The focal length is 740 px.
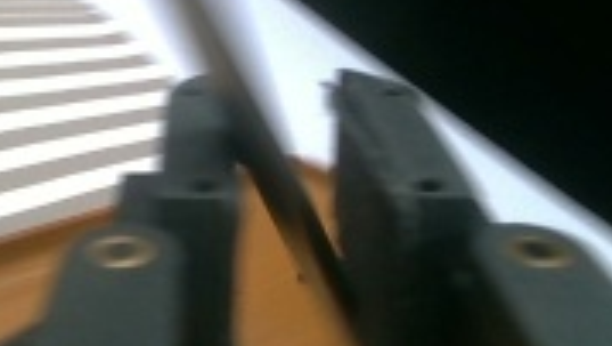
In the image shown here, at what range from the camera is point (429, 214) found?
8.2cm

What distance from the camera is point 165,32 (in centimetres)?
46.6

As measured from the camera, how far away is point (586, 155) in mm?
1111

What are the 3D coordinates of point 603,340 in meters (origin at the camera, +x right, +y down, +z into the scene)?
(0.023, 0.013, 0.064)

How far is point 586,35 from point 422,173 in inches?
42.95

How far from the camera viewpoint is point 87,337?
0.195ft

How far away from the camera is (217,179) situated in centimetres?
8.4

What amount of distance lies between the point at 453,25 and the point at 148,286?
45.75 inches

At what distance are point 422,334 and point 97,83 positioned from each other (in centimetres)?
32.0

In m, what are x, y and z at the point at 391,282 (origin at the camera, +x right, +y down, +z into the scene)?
(0.009, 0.012, 0.085)

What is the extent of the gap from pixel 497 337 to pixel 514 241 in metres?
0.01

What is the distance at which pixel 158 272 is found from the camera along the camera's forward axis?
68 millimetres

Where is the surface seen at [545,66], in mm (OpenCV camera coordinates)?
(344, -157, 1120)

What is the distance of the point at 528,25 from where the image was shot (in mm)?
1126

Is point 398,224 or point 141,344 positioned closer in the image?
point 141,344

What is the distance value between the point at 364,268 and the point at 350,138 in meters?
0.02

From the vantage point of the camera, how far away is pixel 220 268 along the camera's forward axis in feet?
0.27

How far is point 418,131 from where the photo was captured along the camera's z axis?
9.6cm

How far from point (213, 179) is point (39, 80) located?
0.29 metres
